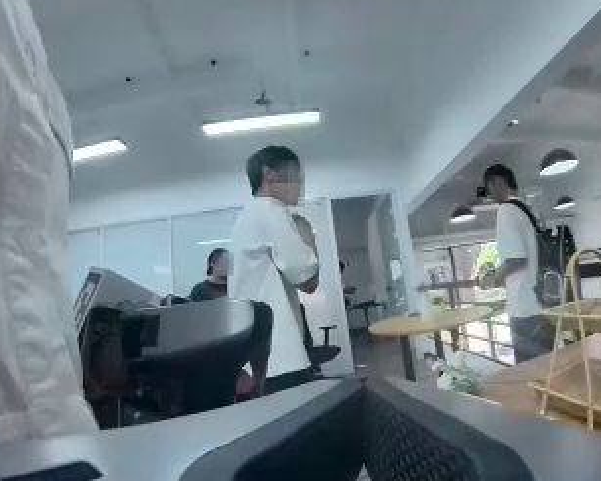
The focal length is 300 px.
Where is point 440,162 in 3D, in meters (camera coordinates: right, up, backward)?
(1.431, 0.819, -2.813)

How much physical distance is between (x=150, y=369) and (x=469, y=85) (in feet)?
9.035

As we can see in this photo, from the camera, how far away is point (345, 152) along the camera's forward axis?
4.006 meters

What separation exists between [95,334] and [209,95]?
403.2 cm

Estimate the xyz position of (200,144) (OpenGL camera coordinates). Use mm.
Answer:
(-1415, 1301, -4055)

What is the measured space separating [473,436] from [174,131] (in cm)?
468.1

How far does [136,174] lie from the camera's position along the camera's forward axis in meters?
4.080

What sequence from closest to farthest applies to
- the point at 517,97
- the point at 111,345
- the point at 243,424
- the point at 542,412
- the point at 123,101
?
the point at 243,424, the point at 111,345, the point at 542,412, the point at 517,97, the point at 123,101

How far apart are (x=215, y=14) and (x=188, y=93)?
120.7 cm

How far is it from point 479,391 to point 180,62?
384.0 centimetres

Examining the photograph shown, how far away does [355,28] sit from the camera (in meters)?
2.730

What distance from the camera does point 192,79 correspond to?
331.0 cm

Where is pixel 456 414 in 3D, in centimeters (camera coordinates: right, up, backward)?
(4.2, -5.0, -7.0)

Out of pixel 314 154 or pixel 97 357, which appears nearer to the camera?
pixel 97 357

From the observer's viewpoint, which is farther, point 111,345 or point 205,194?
point 205,194

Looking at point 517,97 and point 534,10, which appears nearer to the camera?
point 534,10

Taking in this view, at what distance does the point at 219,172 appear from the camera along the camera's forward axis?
4038mm

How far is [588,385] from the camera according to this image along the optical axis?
1.147 feet

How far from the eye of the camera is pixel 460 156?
2.494m

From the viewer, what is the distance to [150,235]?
13.136 feet

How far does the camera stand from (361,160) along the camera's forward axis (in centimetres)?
401.0

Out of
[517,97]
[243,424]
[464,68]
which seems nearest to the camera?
[243,424]

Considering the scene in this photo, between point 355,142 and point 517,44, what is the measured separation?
267.2cm
